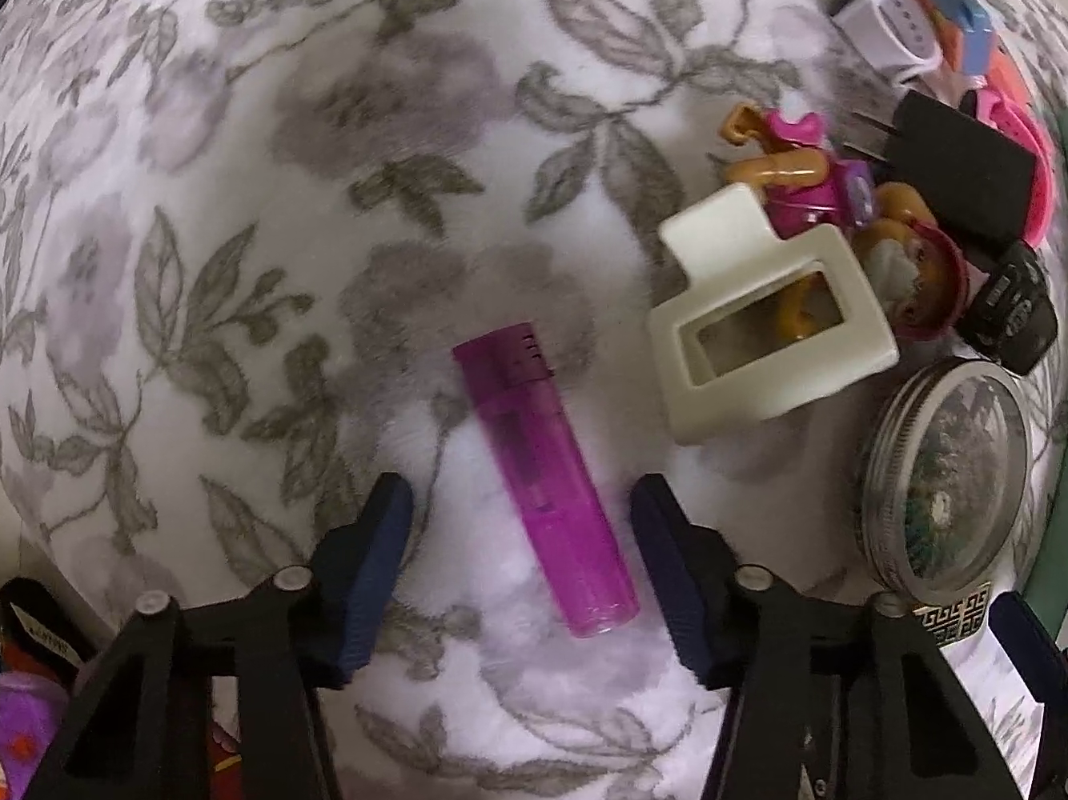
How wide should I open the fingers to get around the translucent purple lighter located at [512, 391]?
1.8 cm
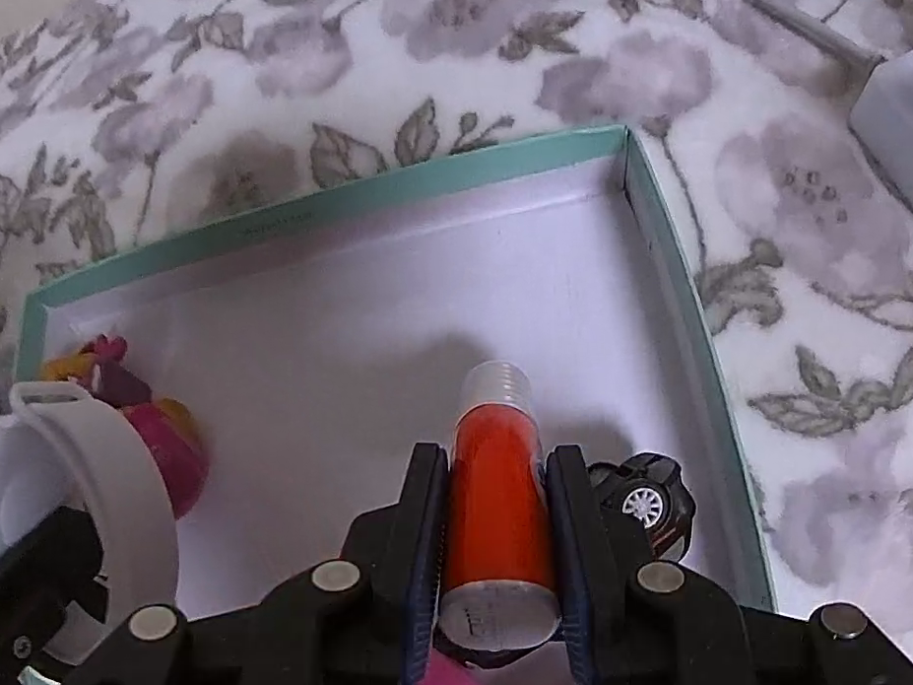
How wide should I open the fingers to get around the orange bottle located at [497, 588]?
1.7 cm
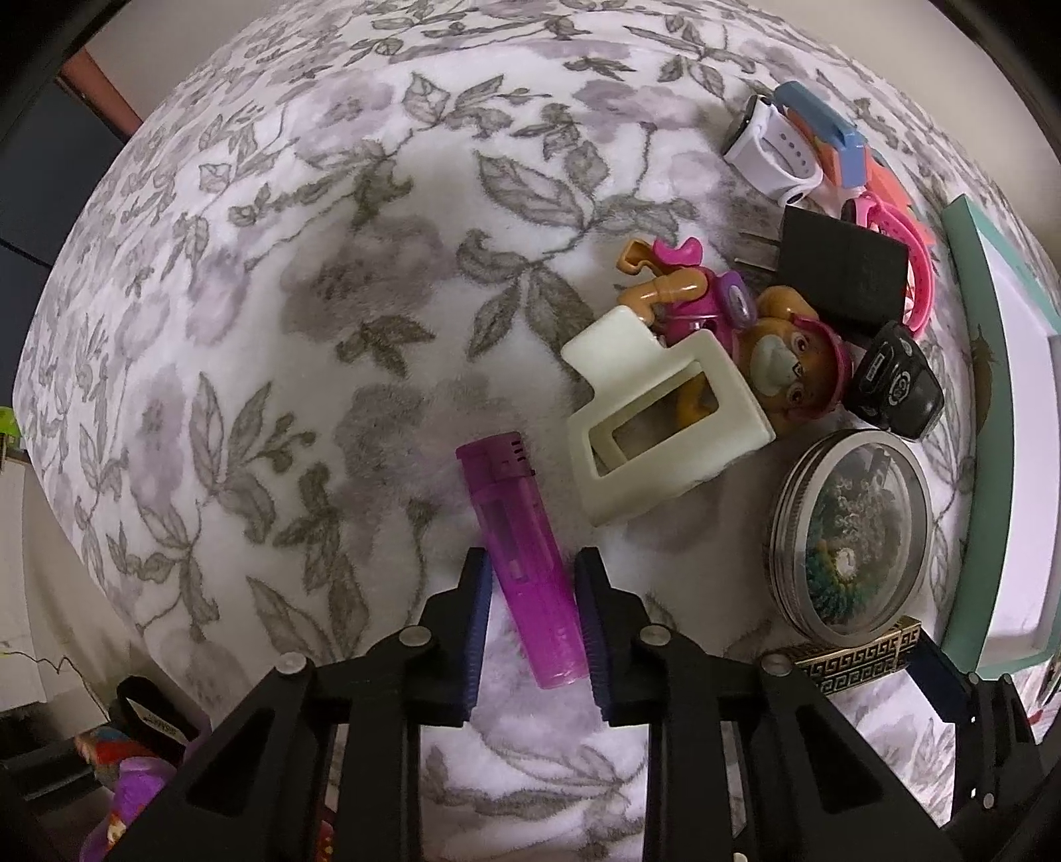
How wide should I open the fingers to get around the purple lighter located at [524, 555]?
1.9 cm
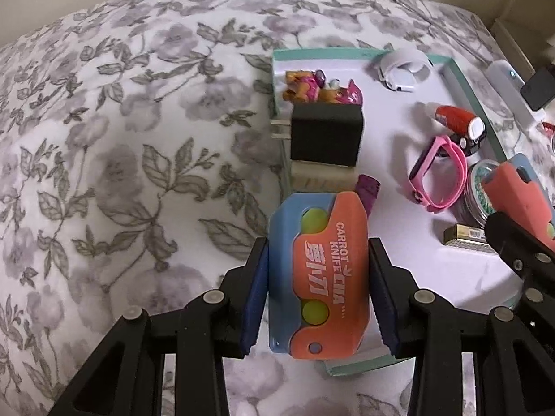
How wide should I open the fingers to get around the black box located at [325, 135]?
4.9 cm
